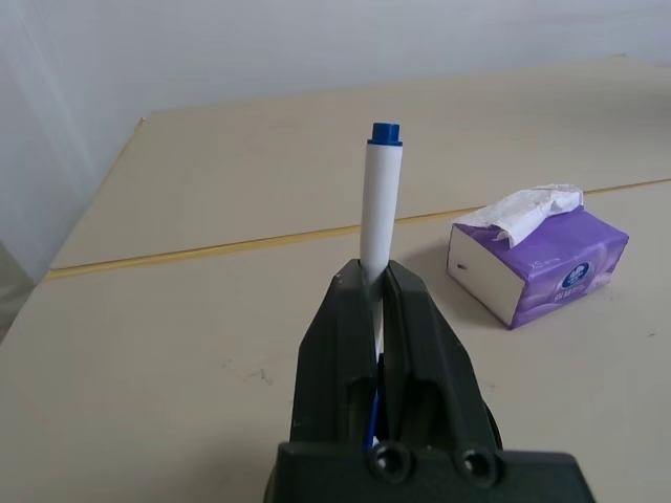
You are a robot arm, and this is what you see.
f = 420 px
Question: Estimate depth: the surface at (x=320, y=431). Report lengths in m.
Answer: ~0.074 metres

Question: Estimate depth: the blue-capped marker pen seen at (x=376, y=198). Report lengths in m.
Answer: ~0.117 metres

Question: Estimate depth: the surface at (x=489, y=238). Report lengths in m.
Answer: ~0.355 metres

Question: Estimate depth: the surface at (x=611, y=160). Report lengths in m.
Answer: ~0.595 metres

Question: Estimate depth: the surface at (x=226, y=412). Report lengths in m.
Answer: ~0.321 metres

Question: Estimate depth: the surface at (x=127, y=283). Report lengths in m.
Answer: ~0.454 metres

